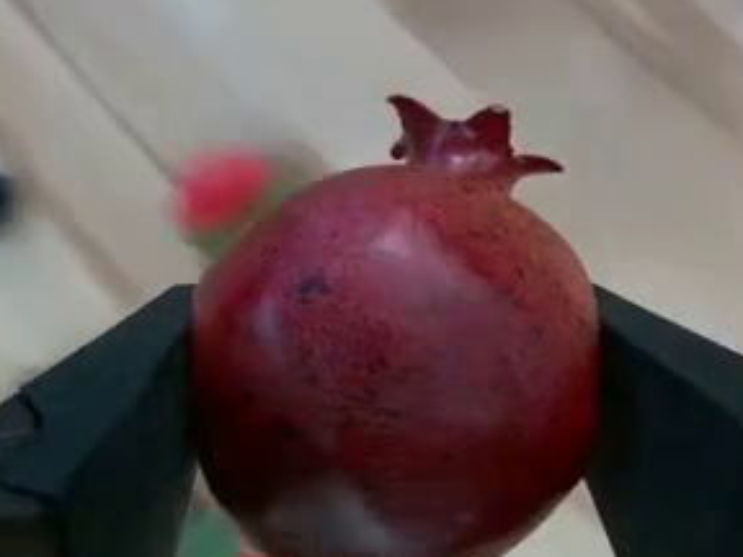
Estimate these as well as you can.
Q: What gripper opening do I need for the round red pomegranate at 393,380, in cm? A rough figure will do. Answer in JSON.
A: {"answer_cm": 4}
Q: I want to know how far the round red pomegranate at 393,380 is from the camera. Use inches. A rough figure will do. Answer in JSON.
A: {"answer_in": 3}
